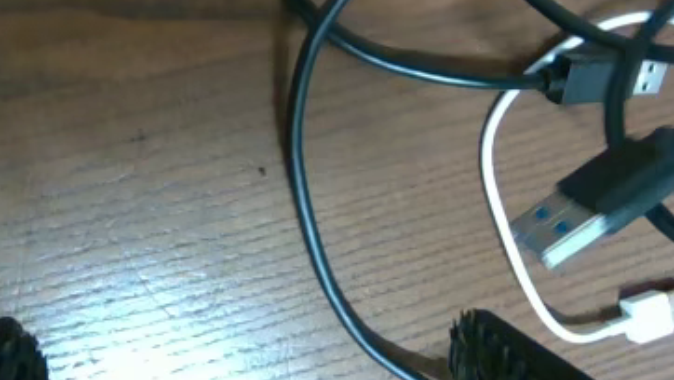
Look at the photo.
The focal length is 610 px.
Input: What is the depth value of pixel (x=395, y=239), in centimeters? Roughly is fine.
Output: 19 centimeters
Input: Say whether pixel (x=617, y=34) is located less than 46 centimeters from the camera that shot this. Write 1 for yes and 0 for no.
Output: 1
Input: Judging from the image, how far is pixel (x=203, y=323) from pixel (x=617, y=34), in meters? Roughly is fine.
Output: 0.15 meters
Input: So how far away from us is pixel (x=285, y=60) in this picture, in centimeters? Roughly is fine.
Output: 16 centimeters
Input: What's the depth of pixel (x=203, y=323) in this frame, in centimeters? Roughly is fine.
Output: 17 centimeters
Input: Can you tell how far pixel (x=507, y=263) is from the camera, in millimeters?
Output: 201 millimeters
